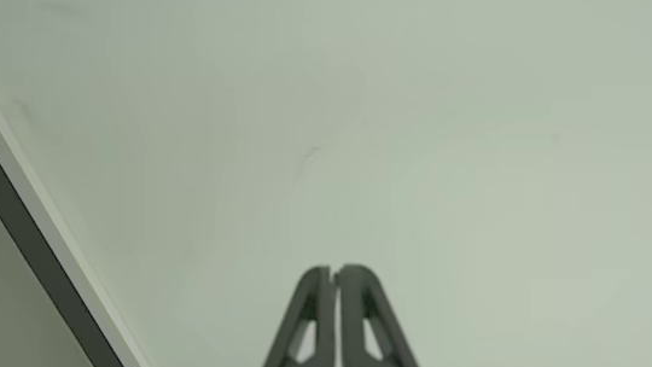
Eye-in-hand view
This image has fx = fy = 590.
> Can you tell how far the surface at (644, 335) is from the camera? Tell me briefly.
I'd say 654 millimeters.
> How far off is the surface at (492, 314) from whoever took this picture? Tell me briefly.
It's about 665 millimeters away.
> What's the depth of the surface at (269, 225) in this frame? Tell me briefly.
Its depth is about 651 millimeters.
